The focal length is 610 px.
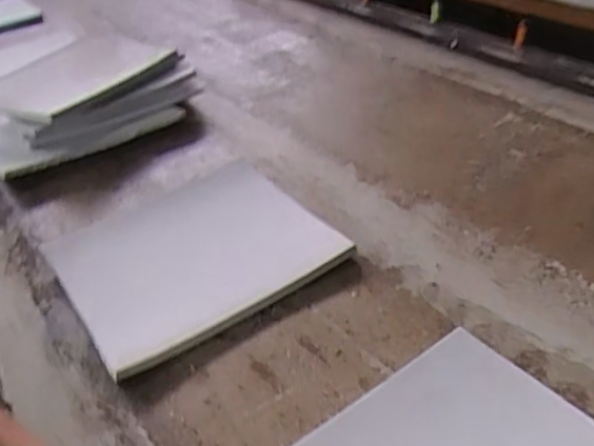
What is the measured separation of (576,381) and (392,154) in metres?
0.401

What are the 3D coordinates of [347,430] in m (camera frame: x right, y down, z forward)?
(0.039, 0.164, 0.478)

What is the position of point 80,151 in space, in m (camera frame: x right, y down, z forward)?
(-0.318, -0.104, 0.892)

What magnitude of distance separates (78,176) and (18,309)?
0.884 feet

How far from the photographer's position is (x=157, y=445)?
1.622ft

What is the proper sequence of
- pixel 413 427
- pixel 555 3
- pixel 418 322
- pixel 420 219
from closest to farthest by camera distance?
pixel 413 427, pixel 418 322, pixel 420 219, pixel 555 3

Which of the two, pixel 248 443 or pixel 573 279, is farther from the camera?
pixel 573 279

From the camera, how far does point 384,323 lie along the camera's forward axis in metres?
0.576

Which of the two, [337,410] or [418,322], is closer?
[337,410]

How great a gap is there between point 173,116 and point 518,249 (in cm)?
56.3

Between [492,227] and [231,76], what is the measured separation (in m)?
0.654

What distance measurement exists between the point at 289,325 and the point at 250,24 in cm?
84.3

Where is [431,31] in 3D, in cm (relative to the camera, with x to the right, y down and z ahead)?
(24.7, -35.3, 111.6)

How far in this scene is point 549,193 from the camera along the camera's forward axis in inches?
28.06

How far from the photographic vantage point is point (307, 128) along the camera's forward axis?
2.922 feet

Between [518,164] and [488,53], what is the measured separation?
0.327 m

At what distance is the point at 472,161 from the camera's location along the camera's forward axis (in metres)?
0.781

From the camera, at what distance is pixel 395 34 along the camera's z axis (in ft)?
3.789

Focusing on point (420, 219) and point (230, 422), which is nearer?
point (230, 422)

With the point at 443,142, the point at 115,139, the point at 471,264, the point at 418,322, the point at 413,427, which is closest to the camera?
the point at 413,427

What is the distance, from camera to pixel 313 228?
0.680 m

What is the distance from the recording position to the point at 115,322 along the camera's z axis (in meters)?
0.588

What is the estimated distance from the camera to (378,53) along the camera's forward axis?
1.107 meters
